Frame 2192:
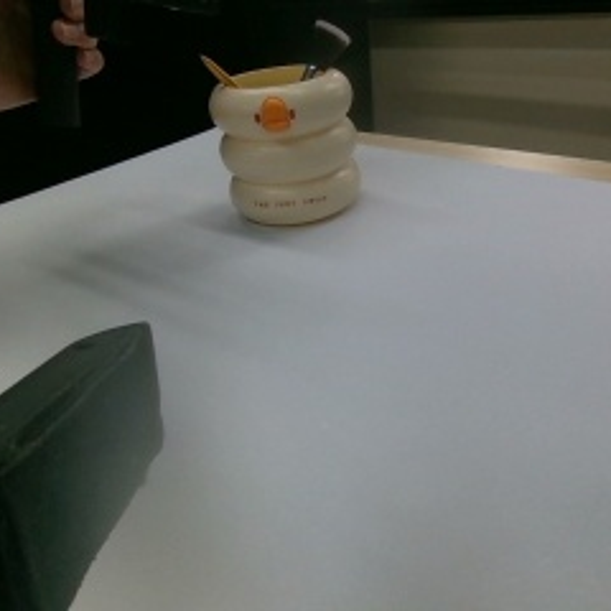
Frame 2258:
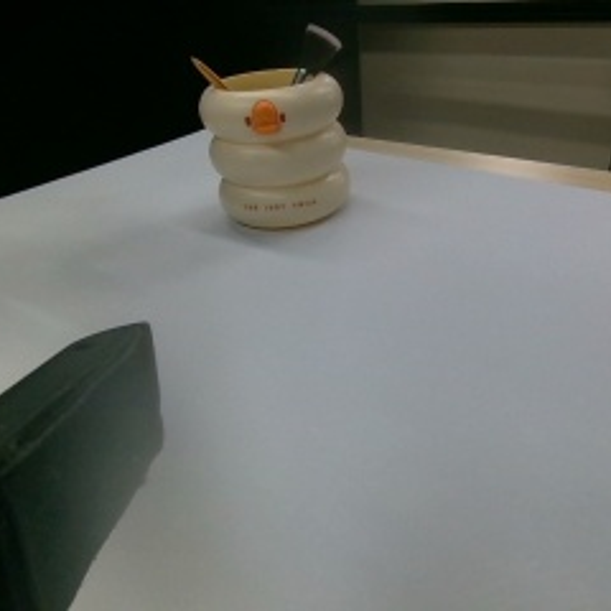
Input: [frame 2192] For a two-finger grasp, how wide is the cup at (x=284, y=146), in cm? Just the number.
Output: 9.7
